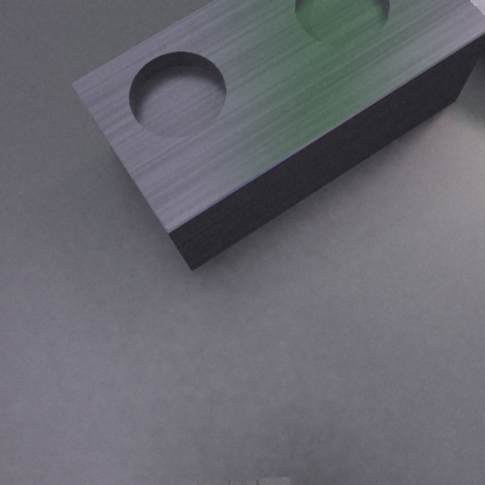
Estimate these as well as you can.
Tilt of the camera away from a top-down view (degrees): 18 deg
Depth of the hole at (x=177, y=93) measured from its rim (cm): 0.6cm
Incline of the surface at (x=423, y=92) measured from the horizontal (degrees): 90 deg
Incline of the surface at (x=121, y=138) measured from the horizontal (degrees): 0 deg
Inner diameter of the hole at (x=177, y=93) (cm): 2.6cm
